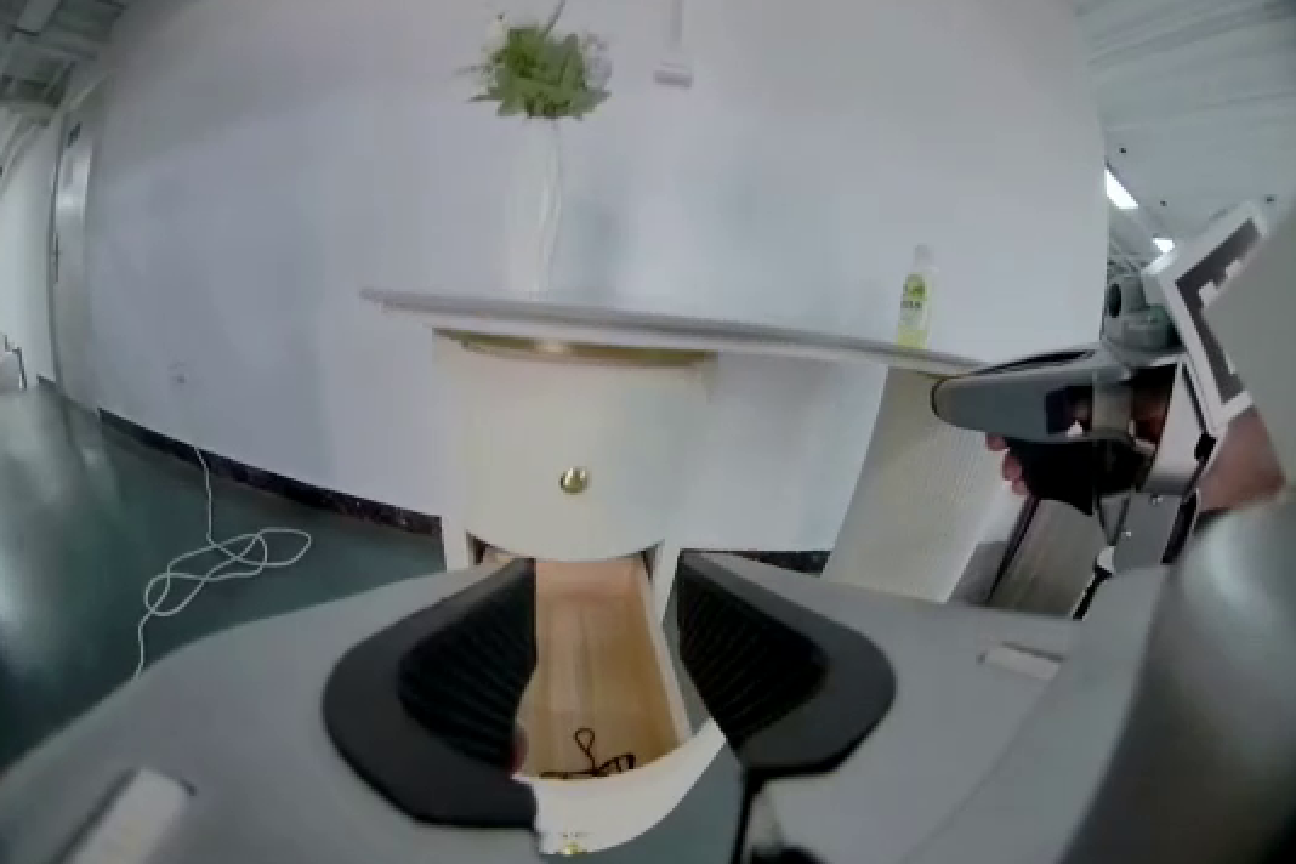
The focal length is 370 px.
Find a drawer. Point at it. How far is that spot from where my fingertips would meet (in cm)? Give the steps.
Where the fingertips would meet: pixel (629, 556), depth ~ 11.0 cm
Drawer: pixel (576, 447), depth ~ 35.5 cm
Ahead = object depth - fingertip depth = 35.5 - 11.0 = 24.5 cm
Right of the fingertips ~ -3.6 cm
Down from the fingertips ~ 0.5 cm
Total distance = sqrt(ahead**2 + right**2 + down**2) = sqrt(24.5**2 + (-3.6)**2 + 0.5**2) = 24.8 cm
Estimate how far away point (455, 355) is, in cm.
36.7
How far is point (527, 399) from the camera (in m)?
0.34
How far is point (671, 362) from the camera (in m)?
0.36
